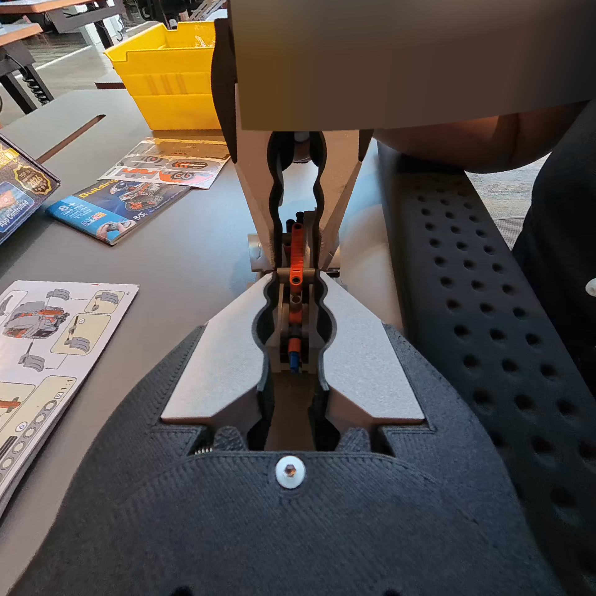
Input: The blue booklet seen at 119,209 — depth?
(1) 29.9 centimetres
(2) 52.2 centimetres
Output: 1
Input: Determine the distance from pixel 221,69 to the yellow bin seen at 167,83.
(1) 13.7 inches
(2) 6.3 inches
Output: 1
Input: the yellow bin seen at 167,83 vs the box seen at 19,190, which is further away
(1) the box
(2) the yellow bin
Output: 2
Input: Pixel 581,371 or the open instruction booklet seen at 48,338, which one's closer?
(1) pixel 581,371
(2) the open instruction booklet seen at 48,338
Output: 1
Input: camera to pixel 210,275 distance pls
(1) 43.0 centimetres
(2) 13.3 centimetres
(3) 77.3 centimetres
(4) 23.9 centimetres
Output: 4
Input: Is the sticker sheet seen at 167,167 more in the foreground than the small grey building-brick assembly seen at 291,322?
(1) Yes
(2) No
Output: 2
